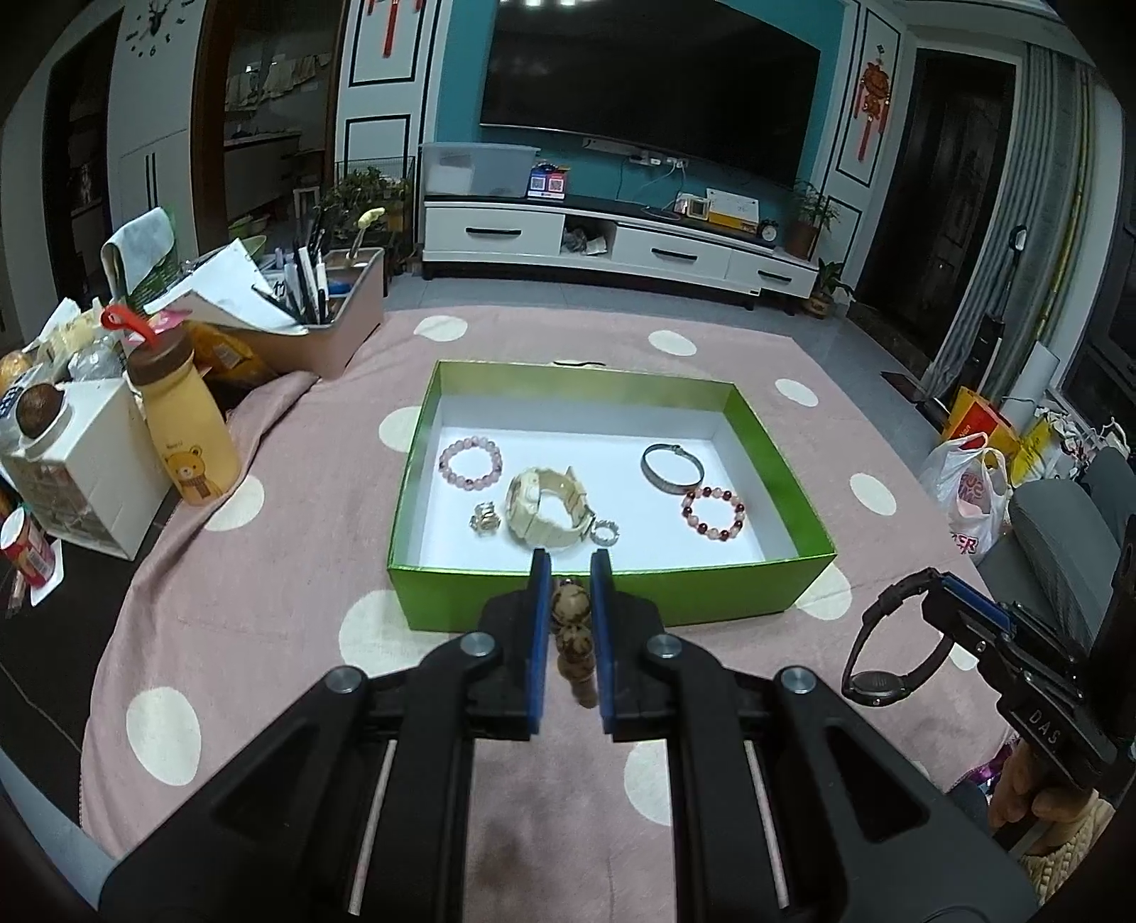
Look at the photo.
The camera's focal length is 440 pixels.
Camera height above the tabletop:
260 mm
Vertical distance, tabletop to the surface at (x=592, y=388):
52 mm
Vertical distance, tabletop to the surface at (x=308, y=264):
114 mm
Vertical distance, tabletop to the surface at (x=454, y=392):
40 mm
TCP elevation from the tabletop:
148 mm
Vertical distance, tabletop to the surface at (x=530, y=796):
0 mm
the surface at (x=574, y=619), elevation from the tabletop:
149 mm
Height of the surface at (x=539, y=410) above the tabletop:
25 mm
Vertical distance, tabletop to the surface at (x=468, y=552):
0 mm
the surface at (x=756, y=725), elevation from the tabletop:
186 mm
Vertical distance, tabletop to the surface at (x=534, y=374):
62 mm
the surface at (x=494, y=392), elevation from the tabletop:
42 mm
